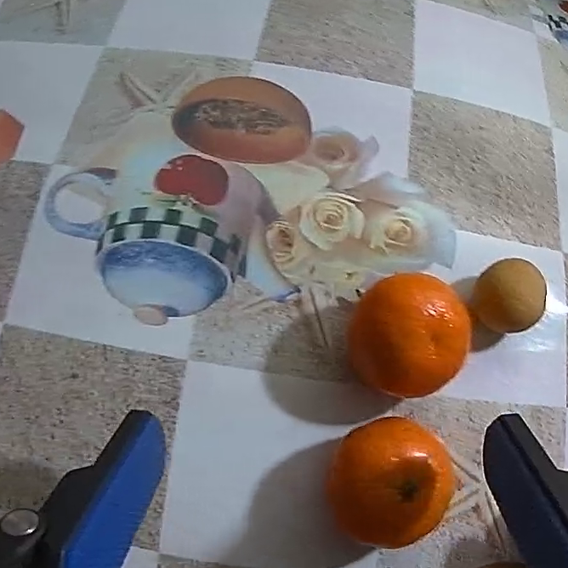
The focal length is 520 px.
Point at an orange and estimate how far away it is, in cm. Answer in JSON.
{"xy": [411, 328], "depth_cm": 13.9}
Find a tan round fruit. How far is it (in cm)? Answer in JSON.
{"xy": [506, 297], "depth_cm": 15.9}
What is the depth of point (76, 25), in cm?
19.7
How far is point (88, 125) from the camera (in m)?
0.18
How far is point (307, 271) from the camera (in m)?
0.17
